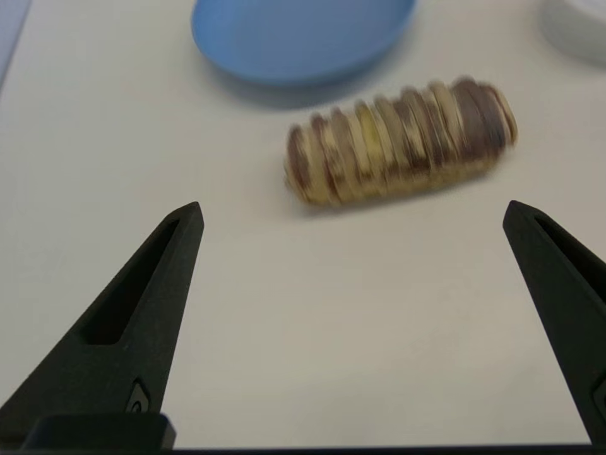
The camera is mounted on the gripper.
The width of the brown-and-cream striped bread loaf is 6.6 cm.
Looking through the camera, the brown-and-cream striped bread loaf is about 24.9 cm away.
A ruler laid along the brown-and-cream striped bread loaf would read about 14.8 cm.
